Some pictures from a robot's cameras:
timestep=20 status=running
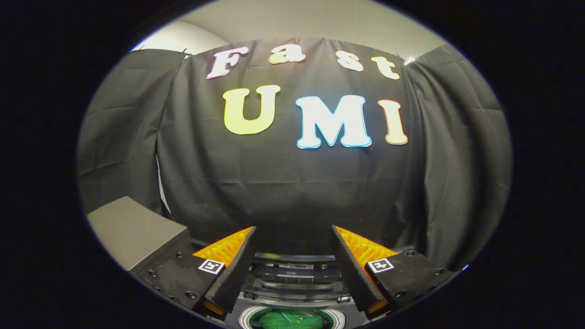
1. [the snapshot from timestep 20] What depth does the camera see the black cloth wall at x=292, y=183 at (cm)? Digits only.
71.8
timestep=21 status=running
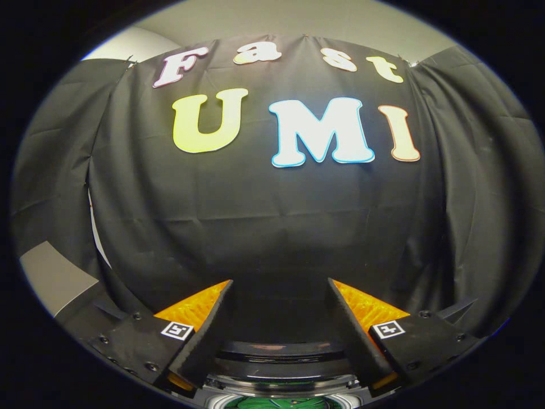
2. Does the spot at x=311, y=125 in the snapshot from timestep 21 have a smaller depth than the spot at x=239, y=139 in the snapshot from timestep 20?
Yes
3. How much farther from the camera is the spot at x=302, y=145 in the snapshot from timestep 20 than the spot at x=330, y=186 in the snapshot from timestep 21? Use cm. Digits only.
9.3
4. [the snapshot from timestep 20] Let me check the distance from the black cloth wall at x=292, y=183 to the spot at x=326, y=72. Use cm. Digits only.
72.9
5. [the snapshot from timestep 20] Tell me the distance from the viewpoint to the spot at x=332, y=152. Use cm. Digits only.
68.7
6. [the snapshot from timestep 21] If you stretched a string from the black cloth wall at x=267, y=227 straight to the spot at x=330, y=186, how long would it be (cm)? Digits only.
26.9
